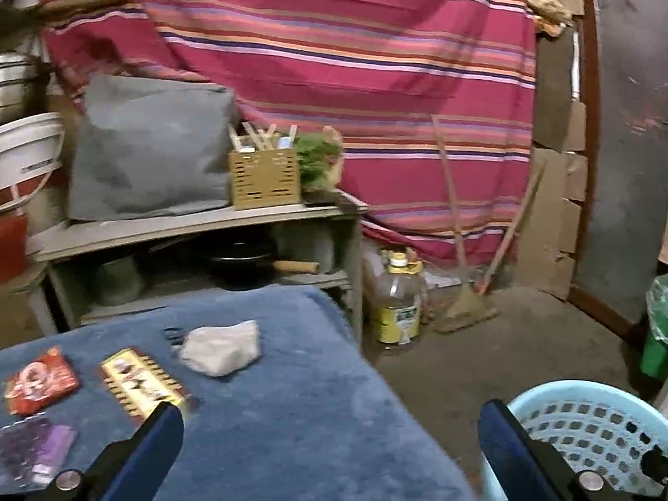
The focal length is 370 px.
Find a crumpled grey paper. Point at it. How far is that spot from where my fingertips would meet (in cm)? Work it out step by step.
Where the fingertips would meet: pixel (327, 399), depth: about 13.1 cm
Crumpled grey paper: pixel (222, 347), depth: about 35.7 cm
Forward = object depth - fingertip depth = 35.7 - 13.1 = 22.6 cm
Right of the fingertips: about -10.6 cm
Down from the fingertips: about 0.9 cm
Straight-line distance = sqrt(forward^2 + right^2 + down^2) = sqrt(22.6^2 + (-10.6)^2 + 0.9^2) = 25.0 cm
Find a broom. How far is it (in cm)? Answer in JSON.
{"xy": [465, 288], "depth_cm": 139.4}
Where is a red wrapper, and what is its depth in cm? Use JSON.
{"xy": [41, 386], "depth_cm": 30.1}
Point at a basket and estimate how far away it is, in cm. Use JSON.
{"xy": [595, 418], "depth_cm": 31.6}
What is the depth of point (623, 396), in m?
0.292
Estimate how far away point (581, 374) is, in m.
1.059
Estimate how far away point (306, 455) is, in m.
0.269
